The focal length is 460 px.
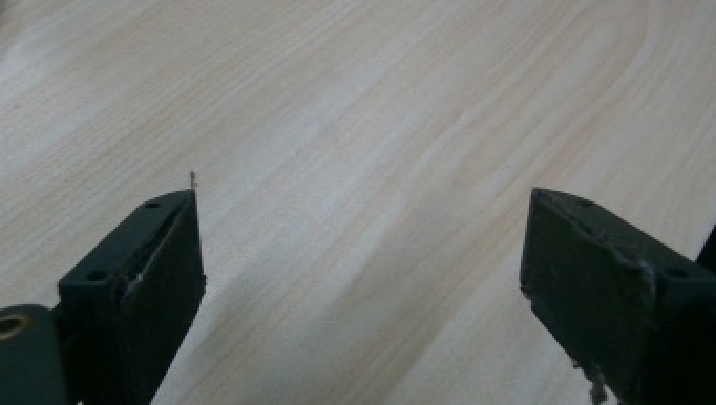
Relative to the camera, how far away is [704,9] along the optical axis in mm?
193

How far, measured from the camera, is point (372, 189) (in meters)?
0.138

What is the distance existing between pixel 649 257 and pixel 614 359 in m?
0.017

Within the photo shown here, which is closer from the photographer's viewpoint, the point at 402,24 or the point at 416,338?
the point at 416,338

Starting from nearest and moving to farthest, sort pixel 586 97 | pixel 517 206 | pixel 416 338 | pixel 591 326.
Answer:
pixel 591 326
pixel 416 338
pixel 517 206
pixel 586 97

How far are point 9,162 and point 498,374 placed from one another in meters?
0.150

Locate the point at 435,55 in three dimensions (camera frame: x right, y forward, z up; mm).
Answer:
(28, 165, 53)

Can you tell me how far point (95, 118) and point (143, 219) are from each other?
8.2 cm

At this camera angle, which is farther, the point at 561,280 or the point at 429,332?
the point at 429,332

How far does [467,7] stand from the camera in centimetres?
17.8

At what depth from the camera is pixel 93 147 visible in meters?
0.133

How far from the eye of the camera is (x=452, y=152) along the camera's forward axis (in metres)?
0.148

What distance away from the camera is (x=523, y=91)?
0.163m

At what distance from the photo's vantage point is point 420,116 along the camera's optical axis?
0.500 ft

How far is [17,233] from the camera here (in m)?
0.119

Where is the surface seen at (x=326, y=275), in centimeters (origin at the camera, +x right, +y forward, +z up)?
(-0.9, 12.5, -2.0)

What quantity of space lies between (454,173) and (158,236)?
0.097 meters

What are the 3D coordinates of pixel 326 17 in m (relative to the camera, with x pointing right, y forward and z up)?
(-0.012, 0.167, 0.069)

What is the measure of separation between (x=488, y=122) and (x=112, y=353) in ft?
0.428

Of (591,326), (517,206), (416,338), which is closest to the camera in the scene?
(591,326)

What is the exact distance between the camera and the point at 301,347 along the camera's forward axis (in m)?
0.117

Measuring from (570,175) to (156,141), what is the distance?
131mm

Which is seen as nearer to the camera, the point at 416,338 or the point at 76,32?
the point at 416,338
